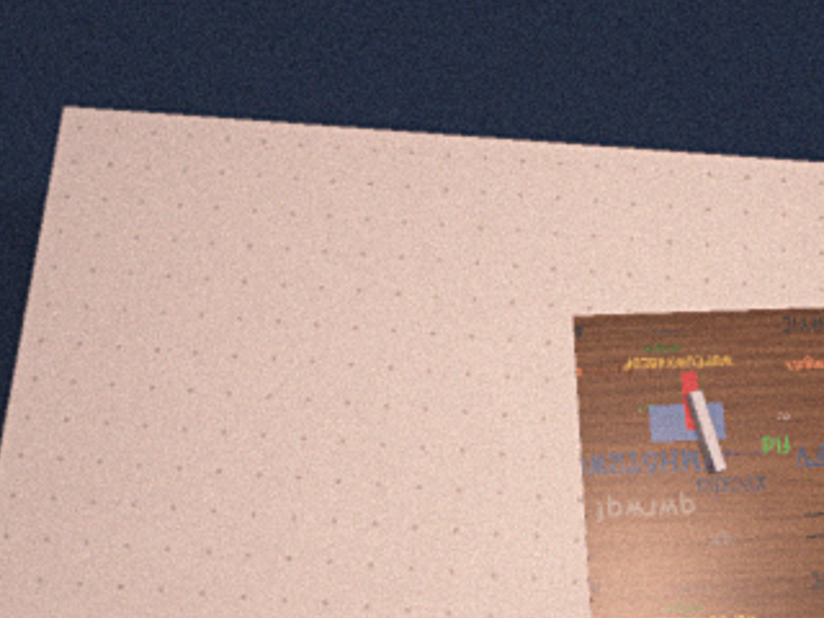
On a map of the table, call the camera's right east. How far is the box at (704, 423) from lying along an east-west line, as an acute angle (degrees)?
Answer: 76 deg
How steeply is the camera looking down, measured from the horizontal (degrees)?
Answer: 72 deg
